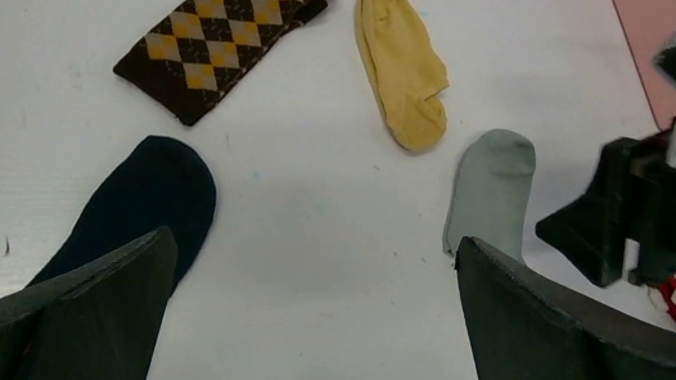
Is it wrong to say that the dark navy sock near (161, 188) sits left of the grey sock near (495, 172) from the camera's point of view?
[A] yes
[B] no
[B] no
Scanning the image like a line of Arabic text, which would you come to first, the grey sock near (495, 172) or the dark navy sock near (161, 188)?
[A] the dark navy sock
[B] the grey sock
[B] the grey sock
